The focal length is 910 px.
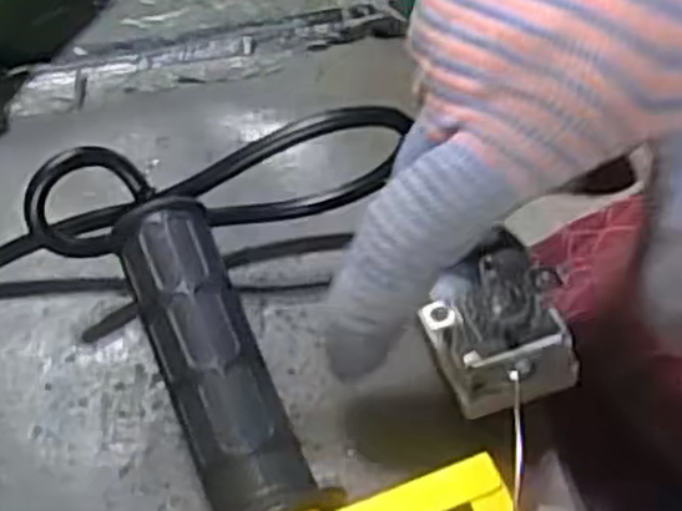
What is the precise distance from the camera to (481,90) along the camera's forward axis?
21.1 cm

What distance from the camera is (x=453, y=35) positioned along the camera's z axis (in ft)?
0.73

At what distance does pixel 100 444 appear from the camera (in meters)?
0.25

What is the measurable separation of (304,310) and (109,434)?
0.07 metres

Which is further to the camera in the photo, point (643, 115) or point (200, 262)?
point (200, 262)

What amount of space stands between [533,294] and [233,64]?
0.14m

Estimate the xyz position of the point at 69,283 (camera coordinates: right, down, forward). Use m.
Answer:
(-0.084, 0.009, 0.274)

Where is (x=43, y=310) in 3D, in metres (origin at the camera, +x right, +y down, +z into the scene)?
(-0.091, 0.017, 0.268)

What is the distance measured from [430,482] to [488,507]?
0.01 metres

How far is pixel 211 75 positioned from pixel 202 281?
0.11 m

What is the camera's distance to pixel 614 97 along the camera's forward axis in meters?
0.21

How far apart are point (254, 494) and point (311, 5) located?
19.4 cm

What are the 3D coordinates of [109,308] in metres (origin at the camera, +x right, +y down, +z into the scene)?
(-0.070, 0.016, 0.269)

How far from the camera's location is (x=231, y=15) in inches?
13.08

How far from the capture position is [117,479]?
24.7 cm

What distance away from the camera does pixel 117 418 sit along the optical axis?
25.6 centimetres

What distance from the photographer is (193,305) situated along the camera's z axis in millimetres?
229

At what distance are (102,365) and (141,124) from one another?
90 millimetres

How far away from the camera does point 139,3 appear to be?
33.4cm

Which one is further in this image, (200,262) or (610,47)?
(200,262)

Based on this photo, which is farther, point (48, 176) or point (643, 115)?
point (48, 176)
